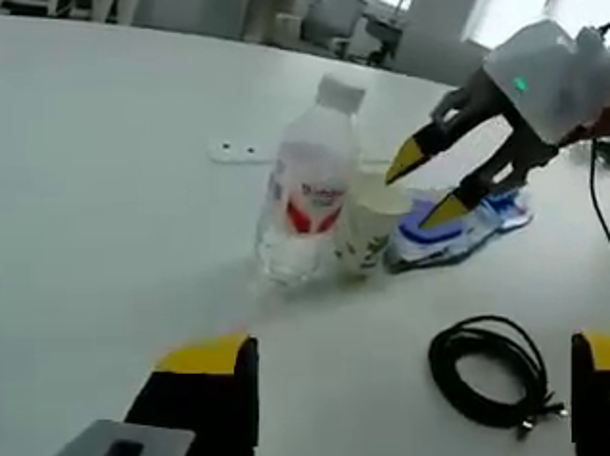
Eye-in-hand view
Input: Need to know the nearer one: the point at [572, 274] or the point at [545, 351].
Output: the point at [545, 351]
Input: What's the camera depth reading for the point at [313, 45]? Round it. Spell it out.
Output: two hundred ninety-eight centimetres
Input: how far away is the point at [284, 39] from the camera in this shot
Round it. Spell it out.
Output: three hundred centimetres
Input: Is the separation between the point at [574, 320] and the camera under 60 centimetres? Return a boolean.
Output: true
Input: What's the distance from my viewpoint to the point at [495, 227]? Round it. Spell it out.
Output: fifty-one centimetres
